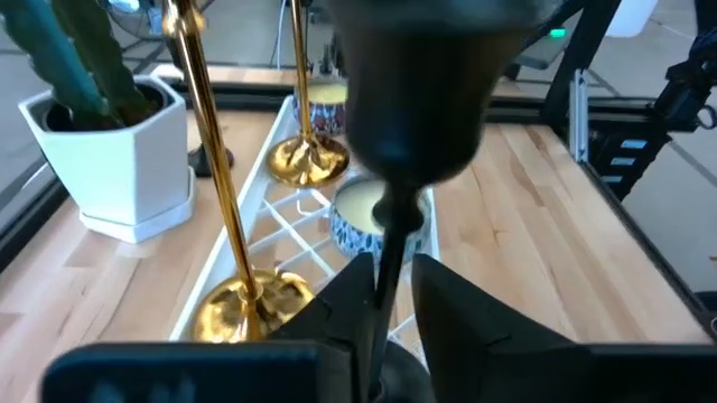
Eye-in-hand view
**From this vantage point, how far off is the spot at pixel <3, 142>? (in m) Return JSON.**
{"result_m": 1.966}

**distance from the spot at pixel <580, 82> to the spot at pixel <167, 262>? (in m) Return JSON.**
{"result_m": 0.685}

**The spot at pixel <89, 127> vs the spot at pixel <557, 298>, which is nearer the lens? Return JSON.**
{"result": "spot at pixel <89, 127>"}

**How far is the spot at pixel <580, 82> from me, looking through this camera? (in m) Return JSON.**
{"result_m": 0.605}

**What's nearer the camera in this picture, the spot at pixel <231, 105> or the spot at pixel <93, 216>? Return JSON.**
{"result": "spot at pixel <93, 216>"}

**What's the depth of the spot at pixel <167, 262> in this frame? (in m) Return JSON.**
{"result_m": 0.436}

